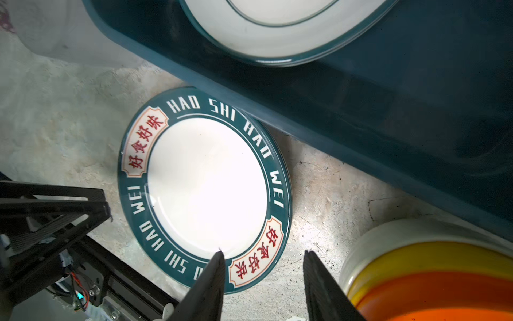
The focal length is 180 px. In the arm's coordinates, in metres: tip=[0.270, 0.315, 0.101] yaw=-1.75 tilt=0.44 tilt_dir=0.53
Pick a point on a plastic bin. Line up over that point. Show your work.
Plastic bin: at (401, 104)
Spot straight below the gripper: (283, 210)
Gap right in the image ~ 0.089 m
Gap up in the image ~ 0.083 m
Image right, in the arm's axes = (cos(yaw), sin(yaw)) = (cos(-1.75), sin(-1.75)) = (-0.178, -0.984)
Image up, in the arm's axes = (-sin(yaw), cos(yaw)) = (0.984, -0.178)
Move = gap right * image right + gap up * image up = 0.089 * (-0.178, -0.984) + 0.083 * (0.984, -0.178) = (0.066, -0.102) m
New position = tip + move = (0.270, 0.315) + (0.066, -0.102) = (0.336, 0.213) m
Distance to move = sqrt(0.066**2 + (-0.102)**2) = 0.121 m
Lined up to begin with (within 0.02 m)? 0.121 >= 0.02, so no
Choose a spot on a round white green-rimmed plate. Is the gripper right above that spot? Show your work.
Round white green-rimmed plate: at (203, 182)
Spot straight below the gripper: (283, 210)
Gap right in the image ~ -0.090 m
Gap up in the image ~ 0.012 m
Image right, in the arm's axes = (cos(yaw), sin(yaw)) = (cos(-1.75), sin(-1.75)) = (-0.178, -0.984)
Image up, in the arm's axes = (-sin(yaw), cos(yaw)) = (0.984, -0.178)
Move = gap right * image right + gap up * image up = -0.090 * (-0.178, -0.984) + 0.012 * (0.984, -0.178) = (0.028, 0.086) m
New position = tip + move = (0.270, 0.315) + (0.028, 0.086) = (0.298, 0.401) m
Distance to move = sqrt(0.028**2 + 0.086**2) = 0.090 m
Lined up (within 0.02 m)? 0.090 >= 0.02, so no
